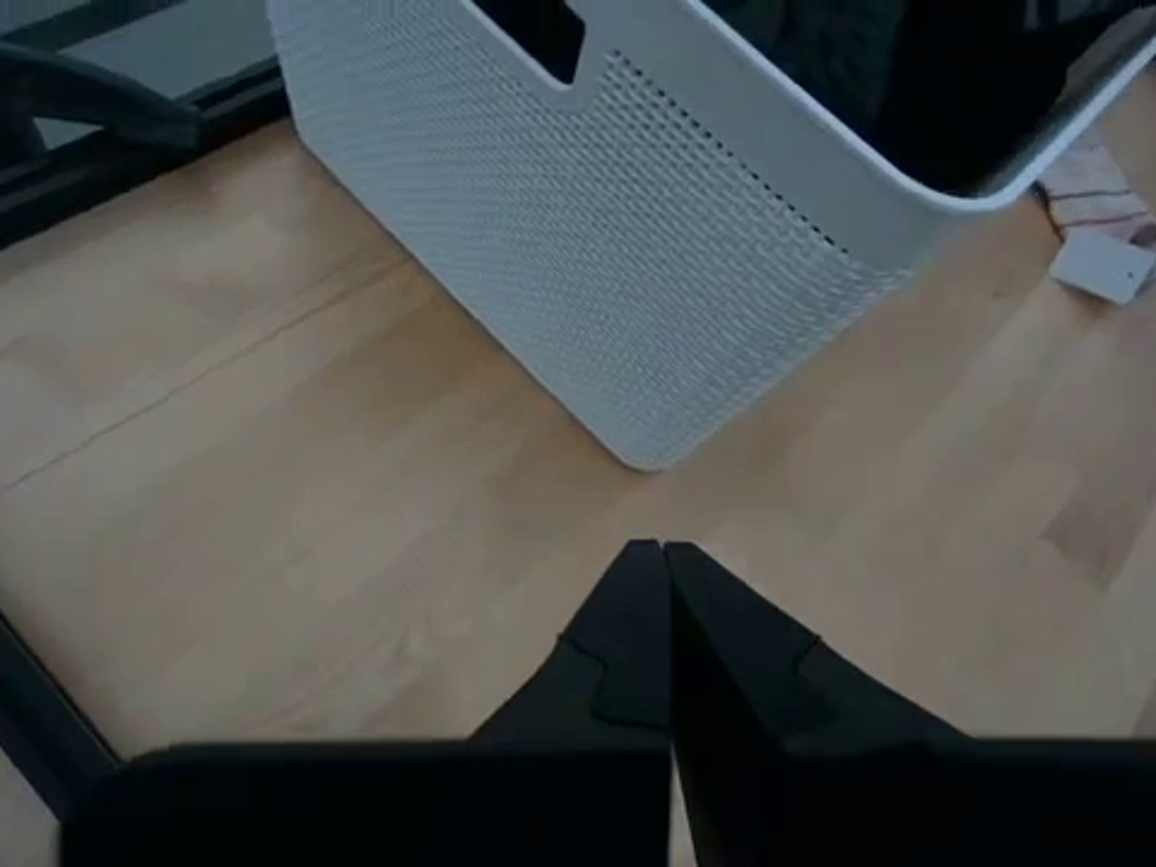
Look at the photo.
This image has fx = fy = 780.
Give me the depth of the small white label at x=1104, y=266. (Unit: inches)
19.3 in

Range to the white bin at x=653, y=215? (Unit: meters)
0.229 m

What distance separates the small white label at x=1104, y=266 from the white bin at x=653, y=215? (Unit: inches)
15.9 in

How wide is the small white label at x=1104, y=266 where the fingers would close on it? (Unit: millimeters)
38 mm

